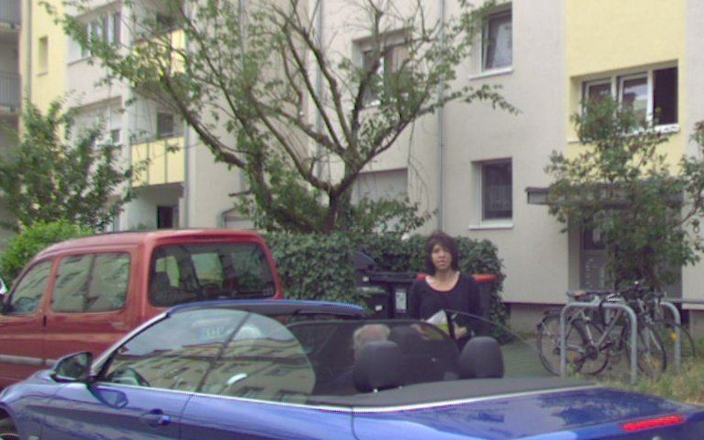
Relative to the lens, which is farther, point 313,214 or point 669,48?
point 313,214

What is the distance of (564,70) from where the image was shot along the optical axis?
15.2 metres

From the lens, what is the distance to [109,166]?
27.8 m

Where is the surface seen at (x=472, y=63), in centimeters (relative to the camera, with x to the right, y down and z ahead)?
(230, -286, 1696)

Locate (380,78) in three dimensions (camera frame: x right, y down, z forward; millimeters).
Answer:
(533, -2339, 15672)

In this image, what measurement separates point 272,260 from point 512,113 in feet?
27.1

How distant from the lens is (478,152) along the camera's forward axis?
54.7 feet

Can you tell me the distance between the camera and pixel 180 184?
25.3 m

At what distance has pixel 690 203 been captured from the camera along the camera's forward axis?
10956 millimetres

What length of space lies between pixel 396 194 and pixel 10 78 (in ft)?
70.1

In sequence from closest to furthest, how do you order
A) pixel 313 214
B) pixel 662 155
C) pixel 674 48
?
pixel 662 155, pixel 674 48, pixel 313 214

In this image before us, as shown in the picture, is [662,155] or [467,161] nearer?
[662,155]

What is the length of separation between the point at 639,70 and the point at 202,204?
43.6 ft

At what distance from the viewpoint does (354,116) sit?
51.9 ft

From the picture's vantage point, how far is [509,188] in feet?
54.2

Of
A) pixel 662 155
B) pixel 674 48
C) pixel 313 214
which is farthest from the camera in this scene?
pixel 313 214

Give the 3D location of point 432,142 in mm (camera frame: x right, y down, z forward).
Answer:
(1606, -1462, 17633)

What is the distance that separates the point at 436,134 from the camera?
17562 mm

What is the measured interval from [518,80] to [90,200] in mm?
11933

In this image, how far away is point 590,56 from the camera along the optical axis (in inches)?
585

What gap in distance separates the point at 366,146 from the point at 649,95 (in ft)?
16.4

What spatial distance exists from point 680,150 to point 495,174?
4185 millimetres
